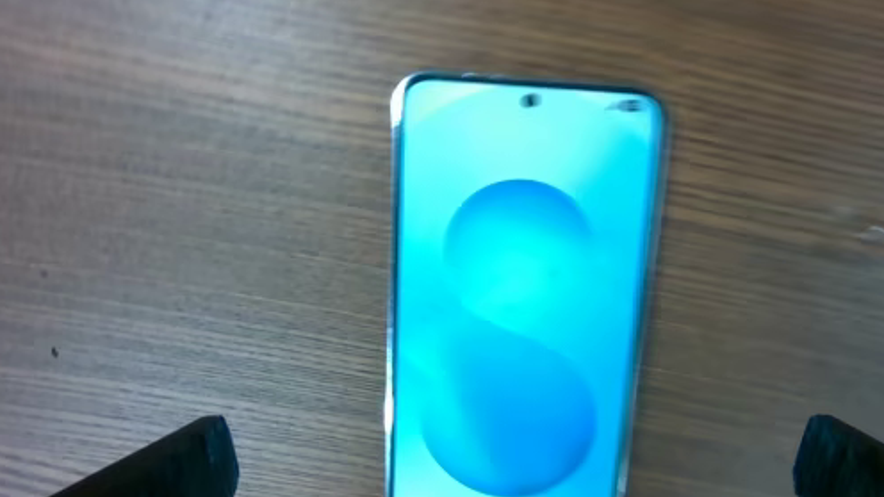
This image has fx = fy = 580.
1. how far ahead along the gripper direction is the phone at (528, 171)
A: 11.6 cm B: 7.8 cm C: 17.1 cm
B
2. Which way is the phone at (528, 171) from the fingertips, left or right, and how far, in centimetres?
0.3 cm to the right.
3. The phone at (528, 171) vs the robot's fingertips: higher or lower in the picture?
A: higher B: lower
A
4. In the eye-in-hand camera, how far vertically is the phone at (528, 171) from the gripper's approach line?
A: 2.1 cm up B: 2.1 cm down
A
